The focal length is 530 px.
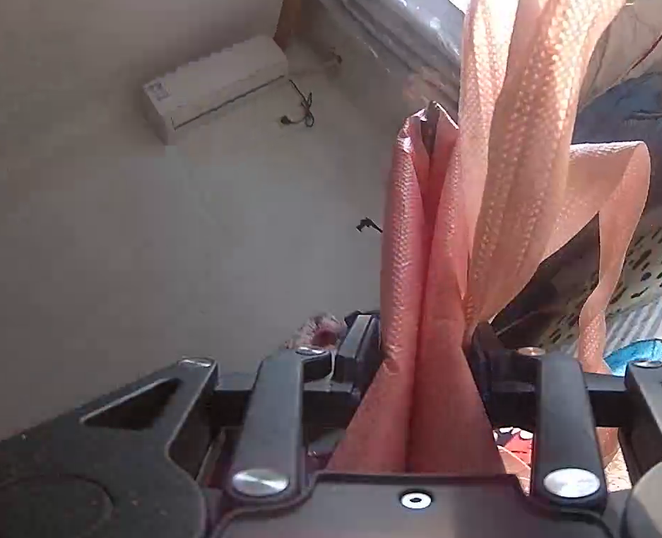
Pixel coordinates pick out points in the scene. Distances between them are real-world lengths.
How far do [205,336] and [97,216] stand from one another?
78.0cm

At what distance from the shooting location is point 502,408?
0.317 feet

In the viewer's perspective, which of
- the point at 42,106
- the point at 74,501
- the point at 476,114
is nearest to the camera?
the point at 74,501

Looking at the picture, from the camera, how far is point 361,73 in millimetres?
2714

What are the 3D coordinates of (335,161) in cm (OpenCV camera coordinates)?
(2.1, -54.9, 267.3)

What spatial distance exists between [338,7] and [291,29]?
1.381 feet

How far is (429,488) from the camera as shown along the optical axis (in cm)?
6.3

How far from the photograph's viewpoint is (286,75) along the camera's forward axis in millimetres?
2858

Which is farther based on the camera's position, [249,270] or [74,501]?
[249,270]

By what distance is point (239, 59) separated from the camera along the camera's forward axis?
106.19 inches

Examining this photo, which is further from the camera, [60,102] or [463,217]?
[60,102]

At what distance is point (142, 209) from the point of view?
2.378 meters

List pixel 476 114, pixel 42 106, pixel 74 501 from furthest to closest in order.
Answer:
1. pixel 42 106
2. pixel 476 114
3. pixel 74 501

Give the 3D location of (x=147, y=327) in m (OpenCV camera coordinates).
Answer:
(-0.793, 0.263, 2.168)

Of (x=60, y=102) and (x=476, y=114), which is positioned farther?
(x=60, y=102)

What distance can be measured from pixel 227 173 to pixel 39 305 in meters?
1.118

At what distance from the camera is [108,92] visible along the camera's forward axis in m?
2.378

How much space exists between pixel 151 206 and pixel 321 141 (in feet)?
3.094

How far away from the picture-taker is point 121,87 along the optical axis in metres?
2.410

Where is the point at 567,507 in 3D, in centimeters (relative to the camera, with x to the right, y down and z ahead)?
(2.7, 3.0, 5.5)

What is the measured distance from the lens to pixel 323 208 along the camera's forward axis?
254.6 cm

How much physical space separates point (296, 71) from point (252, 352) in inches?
64.28

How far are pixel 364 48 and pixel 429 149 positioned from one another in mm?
2668
